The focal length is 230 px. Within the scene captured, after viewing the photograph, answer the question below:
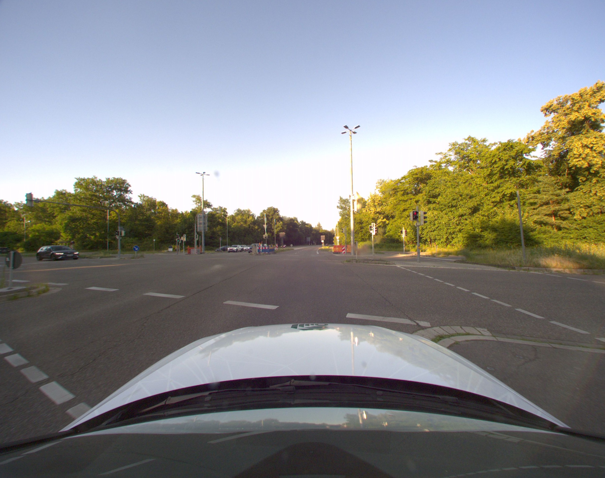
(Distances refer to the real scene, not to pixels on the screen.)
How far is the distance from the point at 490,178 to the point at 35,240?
4304 inches

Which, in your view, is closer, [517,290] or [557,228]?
[517,290]

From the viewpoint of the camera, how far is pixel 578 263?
29.8ft

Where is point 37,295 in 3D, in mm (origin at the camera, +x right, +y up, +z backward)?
(-8262, -1755, -6954)

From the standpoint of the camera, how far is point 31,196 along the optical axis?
66.1 feet

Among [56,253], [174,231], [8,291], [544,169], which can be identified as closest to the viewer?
[8,291]

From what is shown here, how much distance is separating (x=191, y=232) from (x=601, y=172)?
229ft

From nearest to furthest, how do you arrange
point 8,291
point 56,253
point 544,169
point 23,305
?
1. point 23,305
2. point 8,291
3. point 56,253
4. point 544,169

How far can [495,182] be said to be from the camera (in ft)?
114

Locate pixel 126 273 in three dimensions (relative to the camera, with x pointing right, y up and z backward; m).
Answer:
(-9.53, -1.85, -11.97)

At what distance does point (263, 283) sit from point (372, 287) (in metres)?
3.71

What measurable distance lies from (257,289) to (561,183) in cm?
4445

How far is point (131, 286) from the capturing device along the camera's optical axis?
8.13m

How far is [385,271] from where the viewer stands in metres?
10.5

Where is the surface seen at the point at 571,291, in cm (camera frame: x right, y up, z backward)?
(711, -142, -607)

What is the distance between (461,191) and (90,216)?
2991 inches

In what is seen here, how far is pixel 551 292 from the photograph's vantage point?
599 cm

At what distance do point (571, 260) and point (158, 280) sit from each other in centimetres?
1682

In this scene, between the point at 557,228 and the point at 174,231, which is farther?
the point at 174,231

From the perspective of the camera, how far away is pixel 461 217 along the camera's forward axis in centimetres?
3258

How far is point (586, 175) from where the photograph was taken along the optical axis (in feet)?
85.4

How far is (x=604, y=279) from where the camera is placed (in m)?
7.40

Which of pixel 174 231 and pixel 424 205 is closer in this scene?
pixel 424 205
